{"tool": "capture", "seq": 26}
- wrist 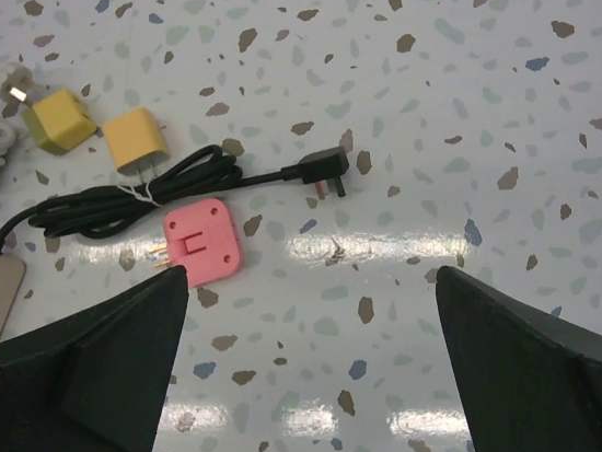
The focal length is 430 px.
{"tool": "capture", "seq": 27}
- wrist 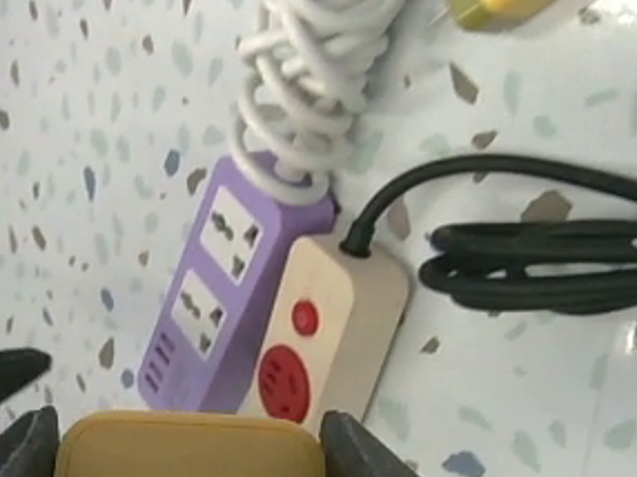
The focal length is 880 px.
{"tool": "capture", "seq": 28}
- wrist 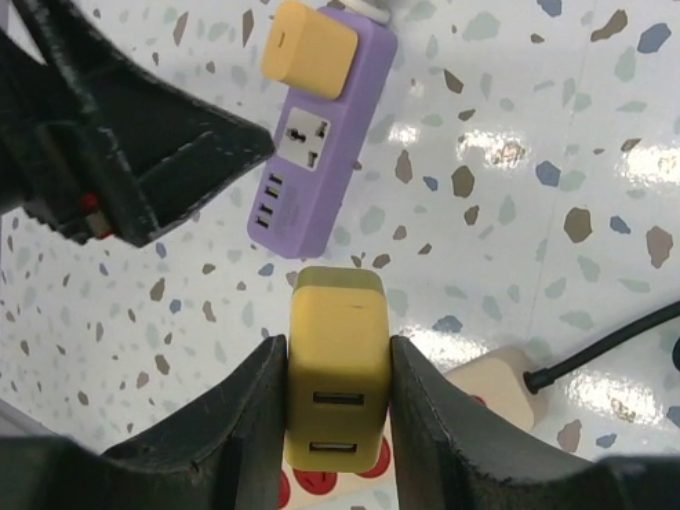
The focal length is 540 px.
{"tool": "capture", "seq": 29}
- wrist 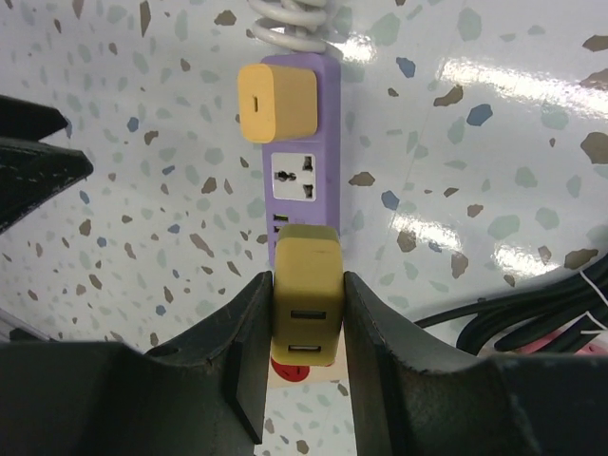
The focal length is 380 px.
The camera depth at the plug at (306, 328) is 13.6 centimeters.
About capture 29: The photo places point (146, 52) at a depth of 31.6 centimeters.
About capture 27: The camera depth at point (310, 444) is 13.5 centimeters.
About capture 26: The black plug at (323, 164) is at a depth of 32.3 centimeters.
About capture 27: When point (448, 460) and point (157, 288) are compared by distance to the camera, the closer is point (448, 460).
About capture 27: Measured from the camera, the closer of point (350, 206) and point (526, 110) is point (526, 110).
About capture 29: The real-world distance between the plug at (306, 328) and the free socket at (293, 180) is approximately 15.1 centimeters.
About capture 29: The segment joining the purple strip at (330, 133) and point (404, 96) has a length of 5.6 centimeters.
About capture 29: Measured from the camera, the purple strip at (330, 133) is 25.5 centimeters away.
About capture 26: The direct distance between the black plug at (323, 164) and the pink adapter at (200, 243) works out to 11.5 centimeters.
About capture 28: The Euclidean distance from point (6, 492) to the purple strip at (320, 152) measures 32.7 centimeters.
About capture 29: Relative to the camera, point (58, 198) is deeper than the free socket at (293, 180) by 14.9 centimeters.
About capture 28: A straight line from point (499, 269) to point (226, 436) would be 26.7 centimeters long.
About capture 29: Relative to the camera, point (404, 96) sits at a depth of 25.2 centimeters.
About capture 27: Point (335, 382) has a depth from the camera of 36.3 centimeters.
